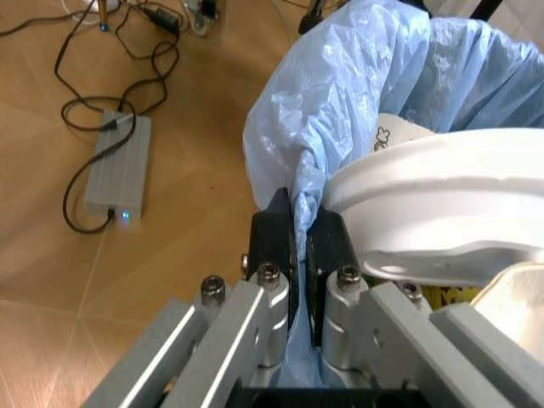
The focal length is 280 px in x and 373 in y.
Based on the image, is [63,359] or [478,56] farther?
[63,359]

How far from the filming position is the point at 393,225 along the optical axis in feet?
0.29

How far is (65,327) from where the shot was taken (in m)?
0.63

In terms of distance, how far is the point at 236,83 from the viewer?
1.16m

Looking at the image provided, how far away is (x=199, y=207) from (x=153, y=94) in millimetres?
382

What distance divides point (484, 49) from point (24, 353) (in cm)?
83.4

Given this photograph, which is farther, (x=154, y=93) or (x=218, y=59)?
(x=218, y=59)

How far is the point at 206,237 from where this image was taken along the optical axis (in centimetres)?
83.5

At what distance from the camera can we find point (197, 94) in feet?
3.47

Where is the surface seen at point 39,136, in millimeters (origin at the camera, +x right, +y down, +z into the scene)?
(-665, -150, 784)

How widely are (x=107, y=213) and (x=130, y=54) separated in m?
0.52

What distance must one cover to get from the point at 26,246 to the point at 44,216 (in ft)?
0.22

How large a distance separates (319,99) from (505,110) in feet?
0.40

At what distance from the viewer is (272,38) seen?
138.5cm

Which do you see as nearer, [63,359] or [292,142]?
[292,142]

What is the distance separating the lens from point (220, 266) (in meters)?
0.81

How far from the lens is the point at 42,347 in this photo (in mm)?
601

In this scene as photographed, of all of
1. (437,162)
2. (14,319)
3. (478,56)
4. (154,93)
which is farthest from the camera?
(154,93)

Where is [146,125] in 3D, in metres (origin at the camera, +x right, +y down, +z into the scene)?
(-0.396, -0.193, 0.875)

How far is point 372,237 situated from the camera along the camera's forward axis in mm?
95

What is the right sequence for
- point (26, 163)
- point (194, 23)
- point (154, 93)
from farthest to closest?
point (194, 23)
point (154, 93)
point (26, 163)

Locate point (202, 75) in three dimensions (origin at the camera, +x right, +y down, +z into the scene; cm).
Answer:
(-27.5, -39.6, 111.0)

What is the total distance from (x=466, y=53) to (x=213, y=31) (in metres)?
1.28
